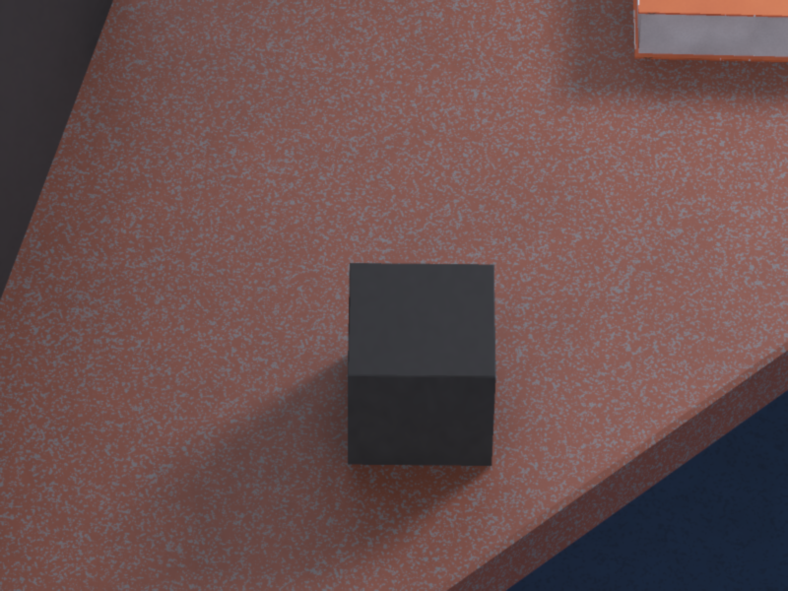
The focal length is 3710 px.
real length of the block at pixel x=421, y=363 ... 7cm
width (the block at pixel x=421, y=363) ... 5cm
